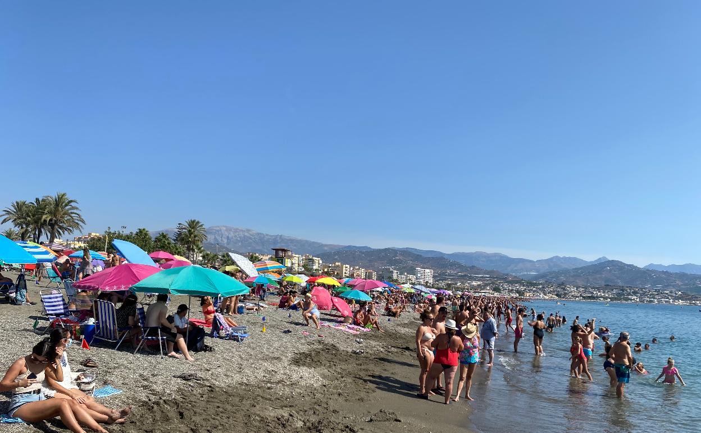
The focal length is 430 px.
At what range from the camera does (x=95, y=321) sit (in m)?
8.23

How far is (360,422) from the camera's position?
6402mm

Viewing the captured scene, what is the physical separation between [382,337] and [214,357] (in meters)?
8.70

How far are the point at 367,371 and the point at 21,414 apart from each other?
705 centimetres

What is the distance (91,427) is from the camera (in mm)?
4418

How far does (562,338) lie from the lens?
2528 cm

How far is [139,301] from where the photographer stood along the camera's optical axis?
17750 mm

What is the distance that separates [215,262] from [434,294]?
3381 centimetres

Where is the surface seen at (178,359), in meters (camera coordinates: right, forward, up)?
(-3.15, 7.94, -2.61)

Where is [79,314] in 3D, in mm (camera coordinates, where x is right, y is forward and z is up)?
(-5752, 9195, -2080)

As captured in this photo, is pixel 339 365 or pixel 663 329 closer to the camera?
pixel 339 365

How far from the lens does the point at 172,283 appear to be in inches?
308

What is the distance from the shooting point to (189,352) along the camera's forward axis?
27.7 feet

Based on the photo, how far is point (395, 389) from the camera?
8.81 m

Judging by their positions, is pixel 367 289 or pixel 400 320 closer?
pixel 367 289

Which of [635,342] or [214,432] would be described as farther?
[635,342]

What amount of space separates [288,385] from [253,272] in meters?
8.16

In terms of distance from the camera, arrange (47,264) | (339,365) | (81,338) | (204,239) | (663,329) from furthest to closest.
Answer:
(204,239)
(663,329)
(47,264)
(339,365)
(81,338)

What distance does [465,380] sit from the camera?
952cm

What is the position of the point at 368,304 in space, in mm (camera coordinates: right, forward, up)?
(847, 20094, -4077)

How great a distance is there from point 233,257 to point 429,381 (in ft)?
30.2

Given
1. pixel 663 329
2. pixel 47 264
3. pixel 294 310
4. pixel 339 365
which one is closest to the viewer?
pixel 339 365

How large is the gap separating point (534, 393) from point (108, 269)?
32.4 feet
